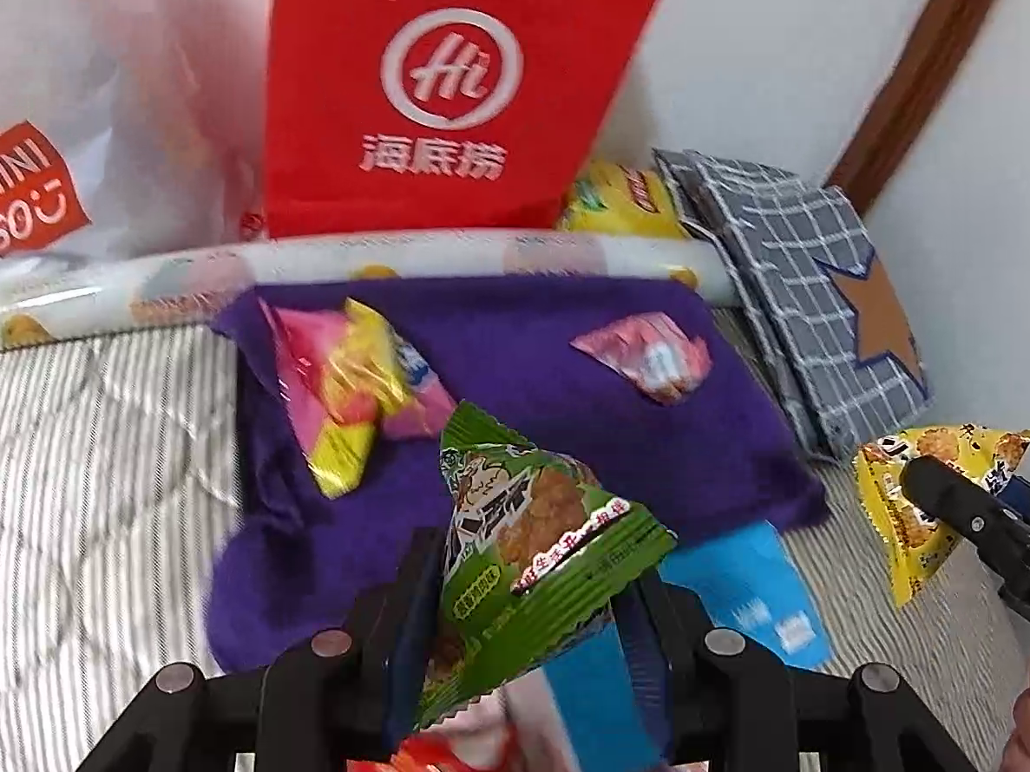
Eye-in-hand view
Prompt: Can you tell me if the small pink packet at (648, 360) is narrow enough for a gripper that opens to 10 centimeters? Yes or no?
Response: Yes.

Prompt: The yellow chip bag at (622, 195) is the target. Does the pink-and-yellow packet at (353, 395) need to go farther from the camera or closer to it to reach it? Answer with one word.
Response: farther

Prompt: Is the purple towel at (518, 360) farther from or closer to the camera than the green snack packet at (535, 551)? State which.
Response: farther

Prompt: To bring the yellow chip bag at (622, 195) to the pink-and-yellow packet at (353, 395), should the robot move it toward the left or the right side of the image?
Response: left

Prompt: Relative to the purple towel at (518, 360), which way is the pink-and-yellow packet at (353, 395) in the photo: right or left?
Response: left

Prompt: Which way in the image, up or down, should the robot move the blue tissue pack to put it at the yellow chip bag at (622, 195)?
Response: up

Prompt: Looking through the camera, how would the small pink packet at (648, 360) have to move, left/right, up/down and forward/back, to end up at the pink-and-yellow packet at (353, 395)? (in cm)
Response: left: 15.8, down: 2.3 and back: 8.4

